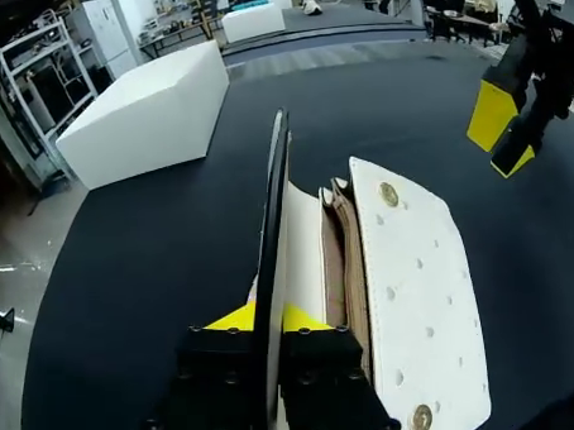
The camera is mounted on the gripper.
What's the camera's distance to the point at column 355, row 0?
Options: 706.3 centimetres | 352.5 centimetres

352.5 centimetres

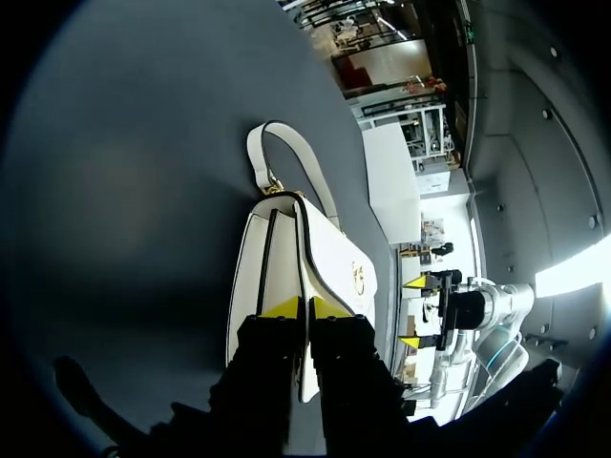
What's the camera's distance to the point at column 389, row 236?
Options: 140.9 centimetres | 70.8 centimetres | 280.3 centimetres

70.8 centimetres

